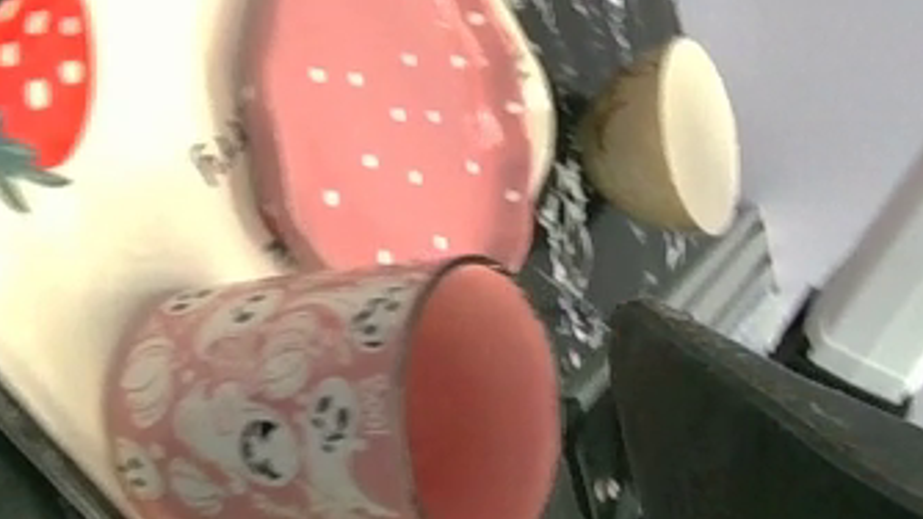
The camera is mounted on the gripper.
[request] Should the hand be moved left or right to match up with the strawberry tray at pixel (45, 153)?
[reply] left
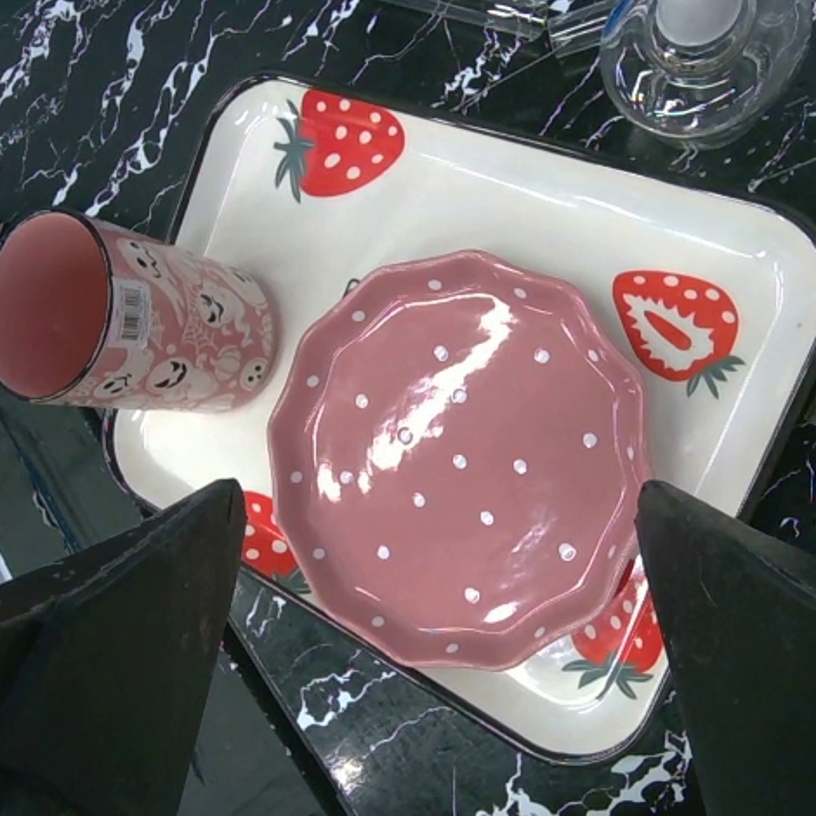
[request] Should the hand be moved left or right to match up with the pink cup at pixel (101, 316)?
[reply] left
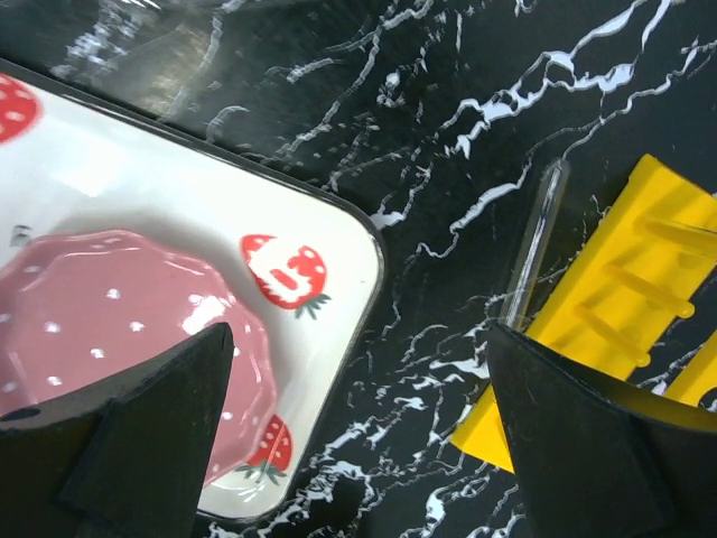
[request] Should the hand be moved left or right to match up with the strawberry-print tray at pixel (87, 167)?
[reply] left
